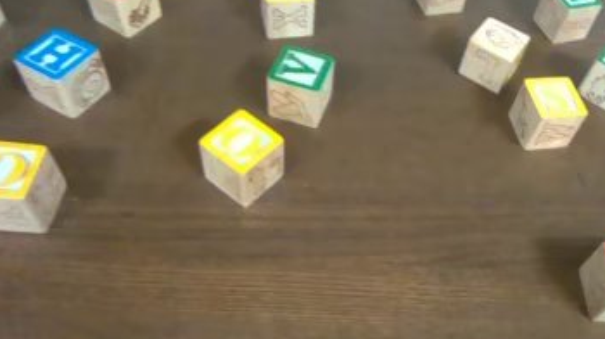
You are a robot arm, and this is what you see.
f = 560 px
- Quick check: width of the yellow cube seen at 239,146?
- My estimate is 1.6 inches.
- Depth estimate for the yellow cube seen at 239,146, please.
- Roughly 10.8 inches.
